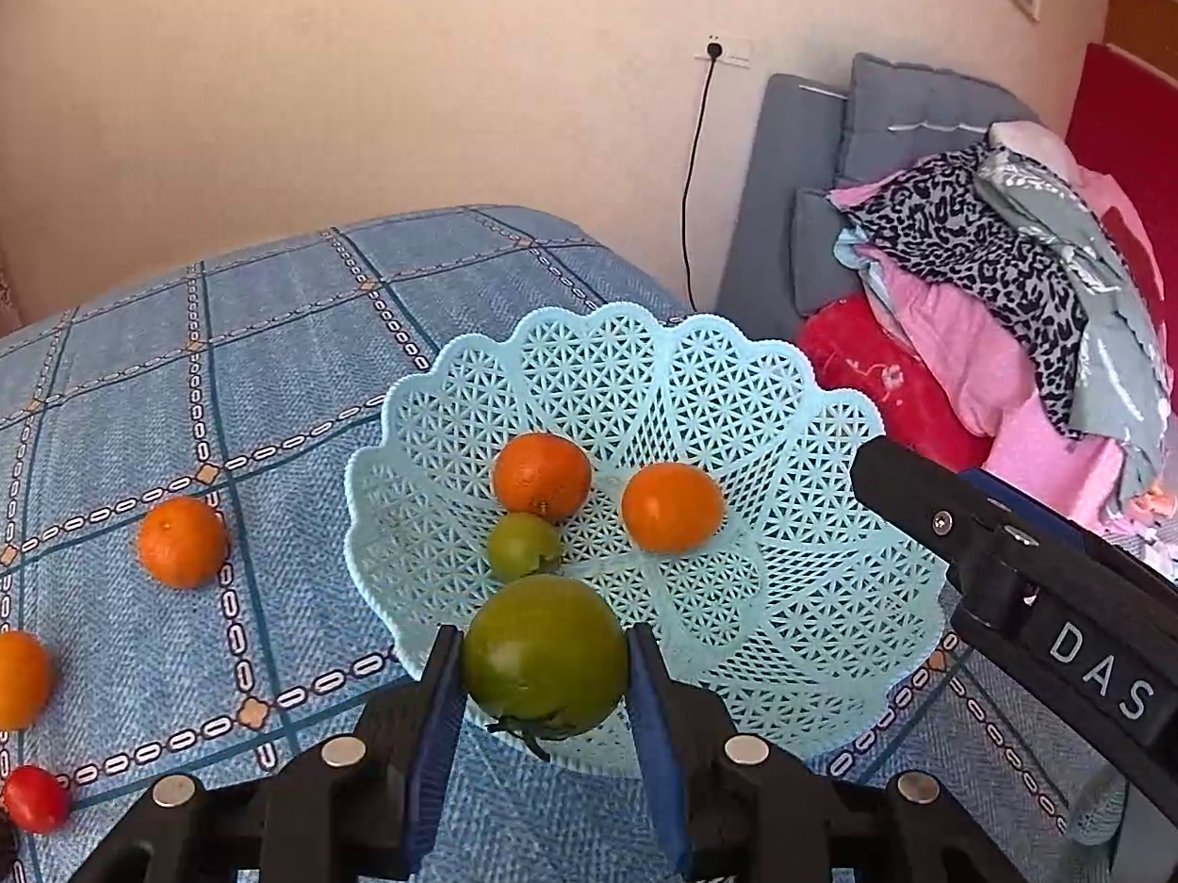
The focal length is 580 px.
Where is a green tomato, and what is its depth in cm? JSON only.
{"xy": [542, 651], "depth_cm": 10.7}
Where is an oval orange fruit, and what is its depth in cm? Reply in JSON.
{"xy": [673, 506], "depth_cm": 21.3}
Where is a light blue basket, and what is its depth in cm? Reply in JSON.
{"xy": [804, 609], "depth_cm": 21.0}
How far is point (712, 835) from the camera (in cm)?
6.4
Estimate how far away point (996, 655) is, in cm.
7.0
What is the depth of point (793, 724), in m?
0.154
